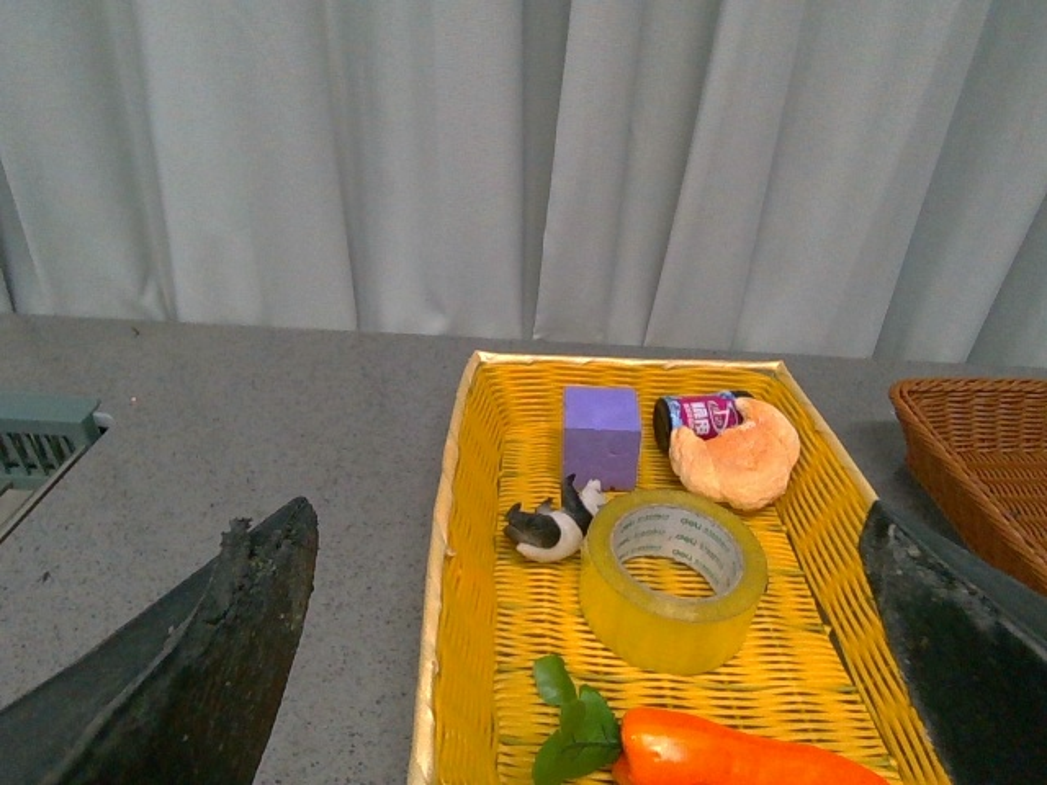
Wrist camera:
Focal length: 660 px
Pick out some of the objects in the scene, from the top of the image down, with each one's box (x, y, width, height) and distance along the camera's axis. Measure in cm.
yellow basket: [409, 352, 540, 433]; 39.0 cm
brown woven basket: [890, 378, 157, 216]; 57.5 cm
purple cube: [563, 386, 78, 105]; 48.2 cm
gray-green plastic object: [0, 391, 101, 98]; 56.6 cm
purple can: [653, 391, 98, 62]; 52.8 cm
orange plush toy: [669, 397, 131, 115]; 47.1 cm
black and white toy: [504, 474, 103, 89]; 42.6 cm
yellow tape roll: [579, 491, 188, 184]; 36.6 cm

